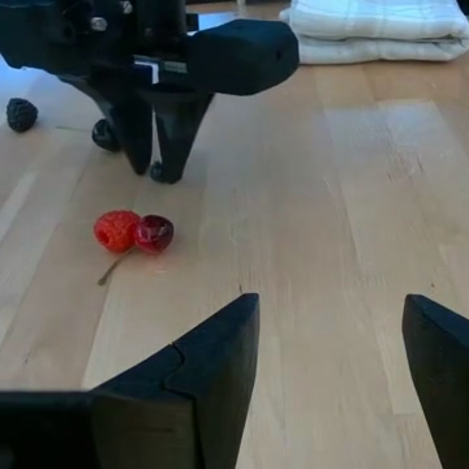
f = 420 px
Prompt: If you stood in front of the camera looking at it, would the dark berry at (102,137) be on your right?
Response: yes

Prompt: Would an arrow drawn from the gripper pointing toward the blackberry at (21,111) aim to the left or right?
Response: left

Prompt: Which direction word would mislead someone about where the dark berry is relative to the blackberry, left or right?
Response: left

